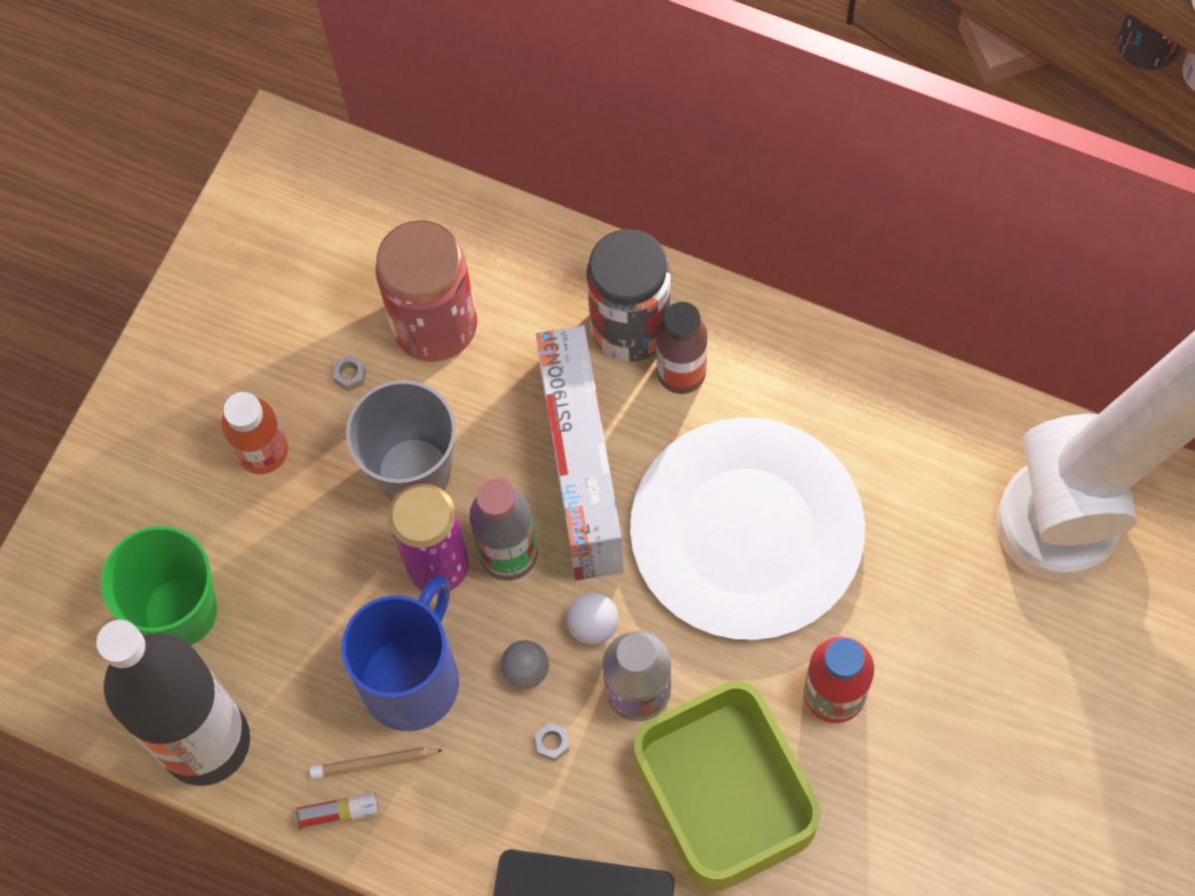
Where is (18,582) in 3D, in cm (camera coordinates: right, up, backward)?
(-48.9, -11.4, -186.2)

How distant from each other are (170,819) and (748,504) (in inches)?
44.71

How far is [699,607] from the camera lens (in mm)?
1823

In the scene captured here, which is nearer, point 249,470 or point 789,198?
point 249,470

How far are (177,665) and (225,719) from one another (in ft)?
0.387

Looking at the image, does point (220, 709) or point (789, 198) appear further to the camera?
point (789, 198)

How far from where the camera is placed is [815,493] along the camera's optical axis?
6.099ft

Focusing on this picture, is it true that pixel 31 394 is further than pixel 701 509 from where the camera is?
Yes

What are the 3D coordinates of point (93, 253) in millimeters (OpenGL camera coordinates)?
(-681, 263, -2976)

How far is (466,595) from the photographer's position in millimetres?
1845

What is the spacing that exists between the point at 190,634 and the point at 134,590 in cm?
6.4

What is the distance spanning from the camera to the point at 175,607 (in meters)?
1.846

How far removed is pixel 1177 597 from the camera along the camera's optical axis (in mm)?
1826

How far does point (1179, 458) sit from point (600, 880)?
60.6 cm

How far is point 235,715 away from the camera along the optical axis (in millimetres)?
1748

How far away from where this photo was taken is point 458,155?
2.282 m

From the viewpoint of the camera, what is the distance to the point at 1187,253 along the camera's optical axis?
1836mm
